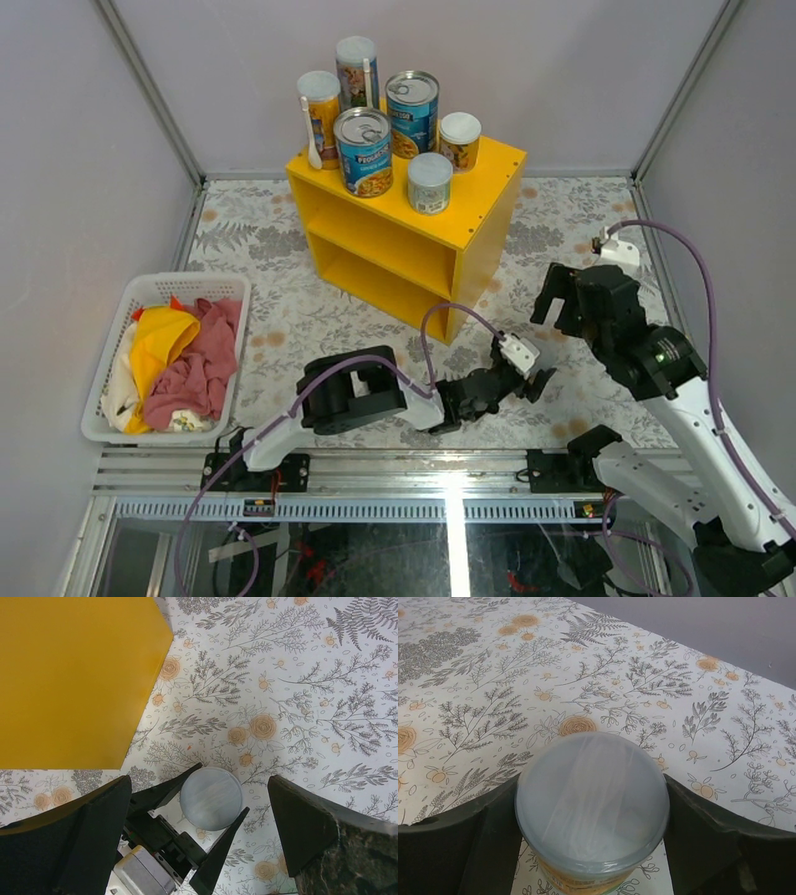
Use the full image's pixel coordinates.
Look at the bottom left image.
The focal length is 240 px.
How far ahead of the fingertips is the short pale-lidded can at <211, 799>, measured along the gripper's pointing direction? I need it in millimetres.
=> 58
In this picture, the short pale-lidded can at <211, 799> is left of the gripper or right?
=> right
